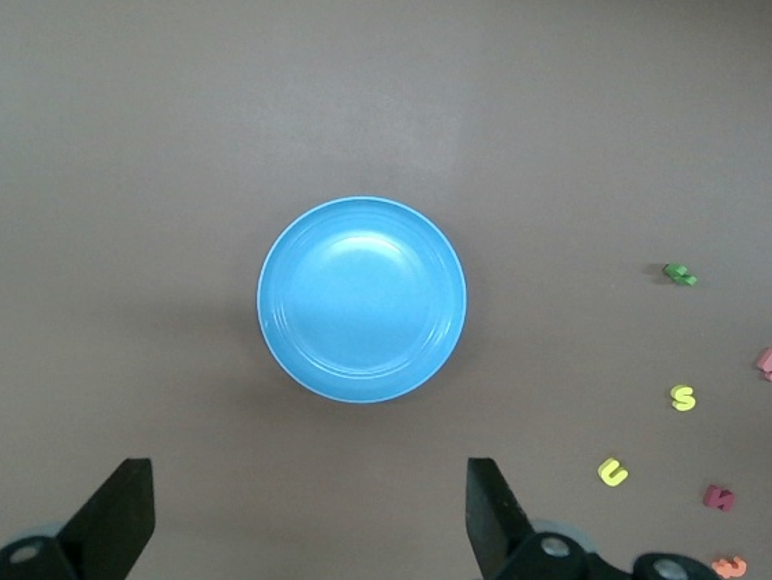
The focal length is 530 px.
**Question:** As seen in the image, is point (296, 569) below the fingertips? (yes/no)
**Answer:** Yes.

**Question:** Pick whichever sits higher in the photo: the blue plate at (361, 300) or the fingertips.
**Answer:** The blue plate at (361, 300).

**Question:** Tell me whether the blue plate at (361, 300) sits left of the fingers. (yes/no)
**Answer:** no

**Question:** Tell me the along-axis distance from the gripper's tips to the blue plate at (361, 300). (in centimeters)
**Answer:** Approx. 35.7 centimeters.

